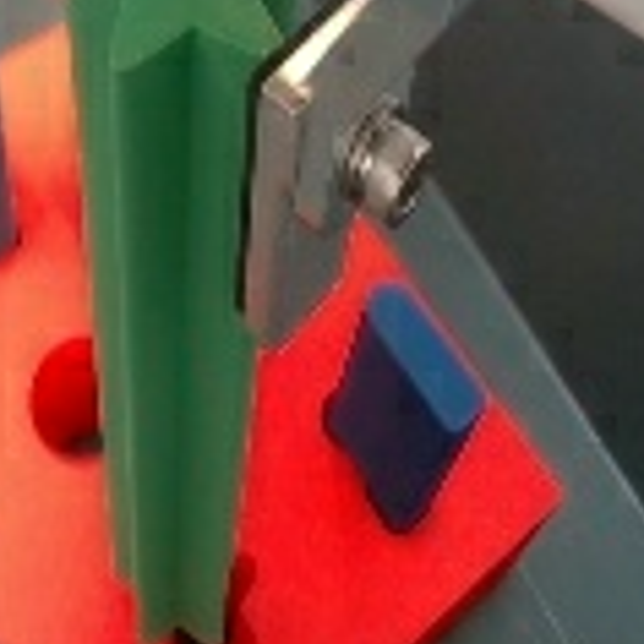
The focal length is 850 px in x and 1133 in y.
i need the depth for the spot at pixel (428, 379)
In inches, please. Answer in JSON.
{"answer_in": 9.5}
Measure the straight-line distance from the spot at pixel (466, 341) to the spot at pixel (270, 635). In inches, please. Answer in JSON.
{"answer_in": 6.2}
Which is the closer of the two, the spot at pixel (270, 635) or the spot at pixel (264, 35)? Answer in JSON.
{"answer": "spot at pixel (264, 35)"}
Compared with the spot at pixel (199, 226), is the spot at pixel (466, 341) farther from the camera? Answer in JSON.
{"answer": true}
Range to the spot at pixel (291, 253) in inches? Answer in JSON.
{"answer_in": 4.9}
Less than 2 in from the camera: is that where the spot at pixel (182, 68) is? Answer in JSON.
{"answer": false}
